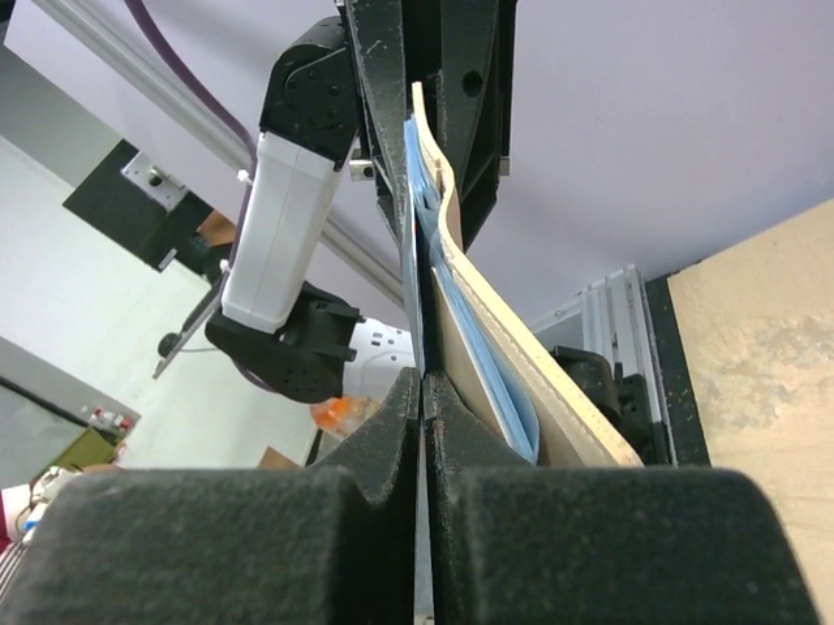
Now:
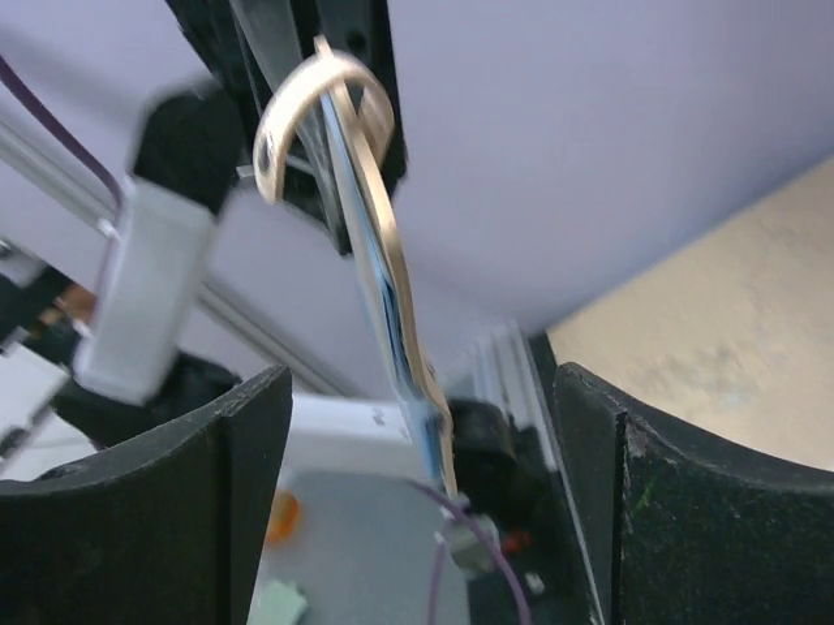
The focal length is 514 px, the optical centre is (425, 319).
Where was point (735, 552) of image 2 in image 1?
on the gripper
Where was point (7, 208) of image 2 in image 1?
[157, 142]
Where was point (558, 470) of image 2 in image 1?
[663, 423]
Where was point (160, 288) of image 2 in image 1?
[289, 238]
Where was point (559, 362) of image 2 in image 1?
[677, 311]
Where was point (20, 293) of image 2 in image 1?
[168, 215]
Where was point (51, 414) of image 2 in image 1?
[198, 325]
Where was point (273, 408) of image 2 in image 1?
on the gripper
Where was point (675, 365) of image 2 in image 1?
[813, 327]
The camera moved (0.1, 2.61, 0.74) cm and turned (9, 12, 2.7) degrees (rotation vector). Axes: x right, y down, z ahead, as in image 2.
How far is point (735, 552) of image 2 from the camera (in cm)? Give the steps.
Match in image 1: it moves with the camera, so can't triangulate
Estimated depth ≈ 6.1 cm
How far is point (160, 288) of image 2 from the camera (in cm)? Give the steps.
Match in image 1: (289, 238)
Lens distortion: small
Corrected for the turn = (289, 238) rotated by (-9, -12, -2.7) degrees = (165, 326)
Parallax in y = 326 - 288 = 38 px
Pixels from centre = 326 - 319 = 7 px
Depth = (focal length × move down - pixels from centre × move ahead) / parallax = (514 × 2.61 - 7 × 0.74) / 38 = (1341.54 - 5.18) / 38 = 1336.36 / 38 = 35.2 cm
